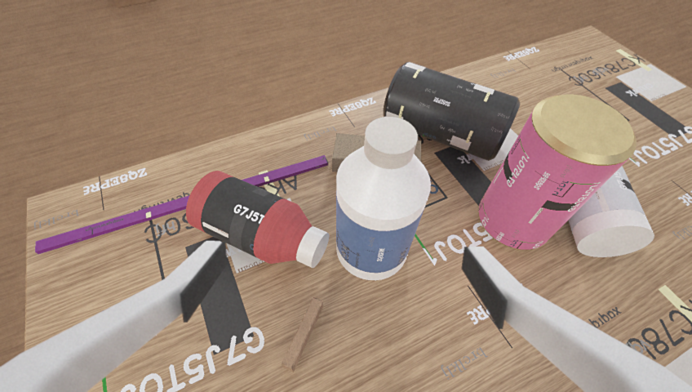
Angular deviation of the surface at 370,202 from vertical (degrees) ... 34
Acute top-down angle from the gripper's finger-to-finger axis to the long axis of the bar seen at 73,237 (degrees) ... 24
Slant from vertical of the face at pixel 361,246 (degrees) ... 0
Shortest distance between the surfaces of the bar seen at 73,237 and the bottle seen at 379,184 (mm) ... 70
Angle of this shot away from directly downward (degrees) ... 36
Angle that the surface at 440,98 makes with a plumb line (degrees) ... 54
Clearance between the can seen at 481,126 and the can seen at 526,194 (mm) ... 25
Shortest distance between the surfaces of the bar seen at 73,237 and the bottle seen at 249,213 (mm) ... 7
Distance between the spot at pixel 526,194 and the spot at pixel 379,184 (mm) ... 125
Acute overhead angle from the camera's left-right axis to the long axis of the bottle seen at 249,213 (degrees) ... 26
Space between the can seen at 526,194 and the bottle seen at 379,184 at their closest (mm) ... 72
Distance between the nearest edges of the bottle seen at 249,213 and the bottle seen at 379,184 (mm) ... 6
